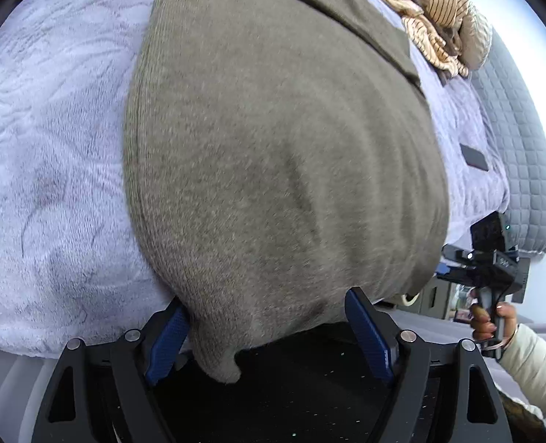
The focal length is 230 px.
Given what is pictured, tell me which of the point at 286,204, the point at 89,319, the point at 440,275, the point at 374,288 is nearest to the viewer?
the point at 89,319

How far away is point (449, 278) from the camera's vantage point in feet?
0.882

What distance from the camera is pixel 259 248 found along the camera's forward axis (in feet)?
0.327

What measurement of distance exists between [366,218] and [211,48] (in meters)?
0.140

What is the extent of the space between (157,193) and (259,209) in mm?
44

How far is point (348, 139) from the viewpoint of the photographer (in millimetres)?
132

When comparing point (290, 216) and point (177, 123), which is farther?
point (290, 216)

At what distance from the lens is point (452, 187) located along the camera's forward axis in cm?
34.8

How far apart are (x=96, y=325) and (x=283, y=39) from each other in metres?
0.201

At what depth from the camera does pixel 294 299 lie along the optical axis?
110 millimetres

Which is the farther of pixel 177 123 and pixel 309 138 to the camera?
pixel 309 138

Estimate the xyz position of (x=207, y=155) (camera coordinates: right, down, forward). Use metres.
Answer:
(-0.027, -0.027, 0.087)

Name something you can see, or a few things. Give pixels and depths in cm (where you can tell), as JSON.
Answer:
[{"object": "bed", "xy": [49, 162]}, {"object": "olive sweater", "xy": [277, 155], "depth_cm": 10.6}]

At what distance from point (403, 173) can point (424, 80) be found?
0.400m

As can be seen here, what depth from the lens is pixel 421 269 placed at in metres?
0.219

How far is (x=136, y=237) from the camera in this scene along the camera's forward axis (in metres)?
0.077

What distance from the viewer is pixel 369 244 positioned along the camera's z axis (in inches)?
5.56

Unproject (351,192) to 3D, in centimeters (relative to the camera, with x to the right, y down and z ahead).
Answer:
(4.7, -1.8, 13.1)
